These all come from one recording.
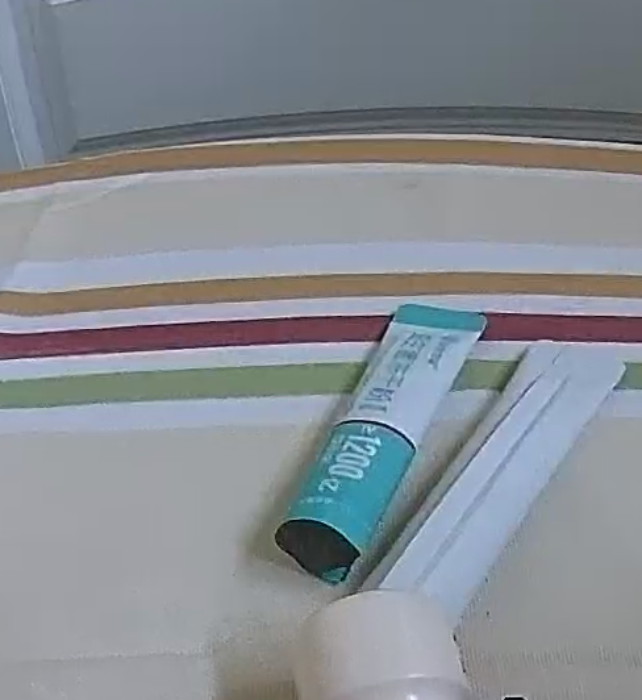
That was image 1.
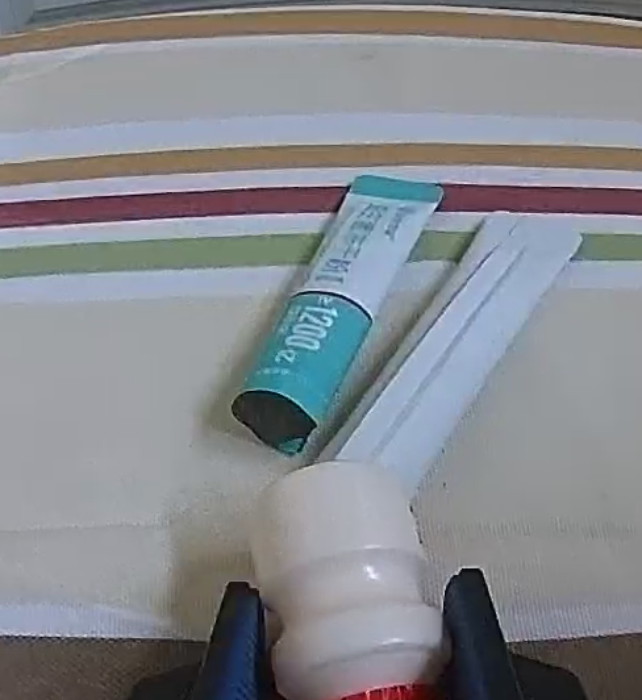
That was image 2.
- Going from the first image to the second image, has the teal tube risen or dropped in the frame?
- risen
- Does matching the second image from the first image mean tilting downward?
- yes
